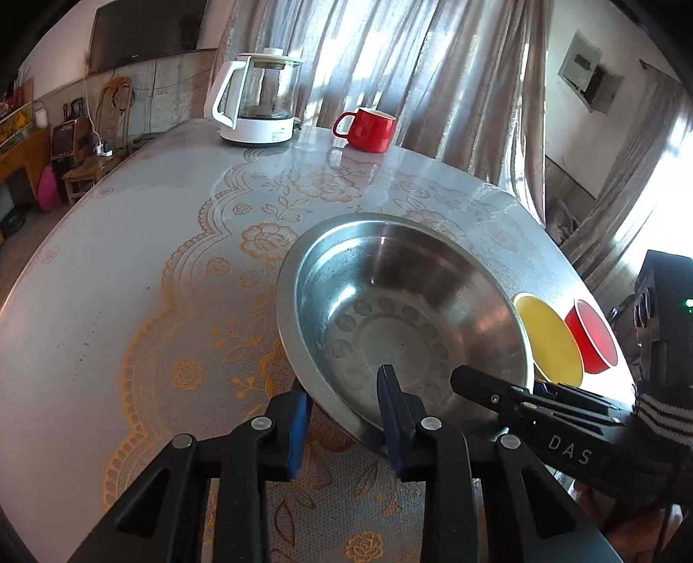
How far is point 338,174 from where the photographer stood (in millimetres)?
363

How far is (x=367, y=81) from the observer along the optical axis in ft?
3.760

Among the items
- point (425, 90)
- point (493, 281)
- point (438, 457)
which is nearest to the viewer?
point (438, 457)

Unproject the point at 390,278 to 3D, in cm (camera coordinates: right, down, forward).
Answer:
(3.5, -1.8, 20.2)

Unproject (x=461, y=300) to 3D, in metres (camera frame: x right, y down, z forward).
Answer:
(0.092, -0.001, 0.196)

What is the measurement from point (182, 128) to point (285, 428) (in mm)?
606

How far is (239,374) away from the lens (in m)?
0.147

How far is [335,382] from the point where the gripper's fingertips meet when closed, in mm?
26

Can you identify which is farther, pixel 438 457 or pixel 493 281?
pixel 493 281

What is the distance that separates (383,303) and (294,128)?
461 mm

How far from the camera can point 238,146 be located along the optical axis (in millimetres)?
361

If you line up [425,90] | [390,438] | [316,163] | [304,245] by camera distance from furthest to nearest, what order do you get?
[425,90] → [316,163] → [304,245] → [390,438]

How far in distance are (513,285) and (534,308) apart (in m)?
0.089

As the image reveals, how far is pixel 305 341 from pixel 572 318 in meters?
0.320

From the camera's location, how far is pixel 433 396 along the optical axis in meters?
0.166

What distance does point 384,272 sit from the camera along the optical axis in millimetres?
200

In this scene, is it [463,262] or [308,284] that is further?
[463,262]

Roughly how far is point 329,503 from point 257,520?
0.092 m

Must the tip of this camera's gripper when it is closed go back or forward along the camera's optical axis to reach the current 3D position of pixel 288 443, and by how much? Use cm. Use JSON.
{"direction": "back", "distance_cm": 5.8}

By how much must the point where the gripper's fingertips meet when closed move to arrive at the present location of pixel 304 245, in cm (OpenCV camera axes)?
(-2.3, -6.7, 1.8)

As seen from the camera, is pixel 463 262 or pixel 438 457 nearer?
pixel 438 457

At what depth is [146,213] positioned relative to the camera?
0.211 m

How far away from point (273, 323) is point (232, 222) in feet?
0.404

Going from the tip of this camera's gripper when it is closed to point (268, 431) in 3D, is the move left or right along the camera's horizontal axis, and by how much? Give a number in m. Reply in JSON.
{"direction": "left", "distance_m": 0.023}

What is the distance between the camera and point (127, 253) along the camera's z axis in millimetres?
174

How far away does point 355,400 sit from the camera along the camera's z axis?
150 millimetres

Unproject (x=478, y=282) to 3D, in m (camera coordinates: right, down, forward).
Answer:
(0.105, -0.015, 0.190)
